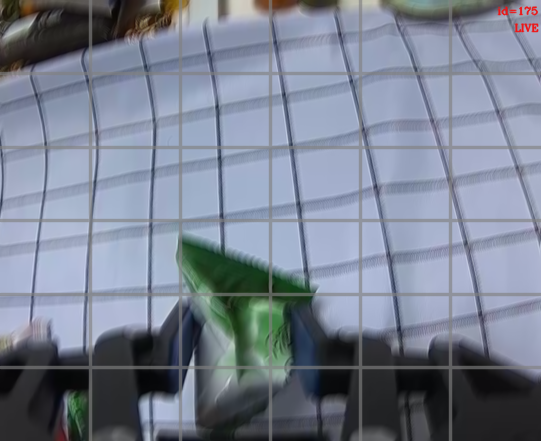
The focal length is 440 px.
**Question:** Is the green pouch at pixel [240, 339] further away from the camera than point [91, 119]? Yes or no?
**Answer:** No

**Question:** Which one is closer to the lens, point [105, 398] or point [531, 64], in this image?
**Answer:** Point [105, 398]

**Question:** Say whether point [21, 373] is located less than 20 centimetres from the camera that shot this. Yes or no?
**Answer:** Yes

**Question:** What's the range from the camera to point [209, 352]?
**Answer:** 12.5 centimetres

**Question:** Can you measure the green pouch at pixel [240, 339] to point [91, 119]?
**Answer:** 20.8 centimetres

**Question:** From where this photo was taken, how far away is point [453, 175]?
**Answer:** 21.7 centimetres

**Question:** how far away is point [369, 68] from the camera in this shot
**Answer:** 24.7 centimetres

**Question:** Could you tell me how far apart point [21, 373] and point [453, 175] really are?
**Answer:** 21.1 centimetres

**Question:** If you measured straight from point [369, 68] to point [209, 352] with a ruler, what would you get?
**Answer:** 19.3 centimetres

